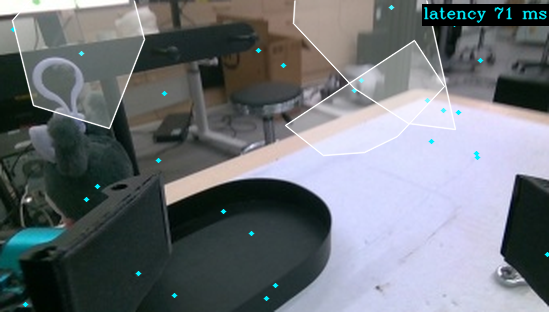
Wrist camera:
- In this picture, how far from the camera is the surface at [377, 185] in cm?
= 42.7
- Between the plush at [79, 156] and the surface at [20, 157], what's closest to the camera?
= plush at [79, 156]
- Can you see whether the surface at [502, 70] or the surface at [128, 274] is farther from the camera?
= surface at [502, 70]
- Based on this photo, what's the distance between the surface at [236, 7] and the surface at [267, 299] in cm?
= 282.4
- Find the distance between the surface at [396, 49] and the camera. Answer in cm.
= 143.0
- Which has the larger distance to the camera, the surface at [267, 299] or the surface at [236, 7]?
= surface at [236, 7]
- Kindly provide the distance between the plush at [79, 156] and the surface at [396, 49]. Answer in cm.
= 141.5
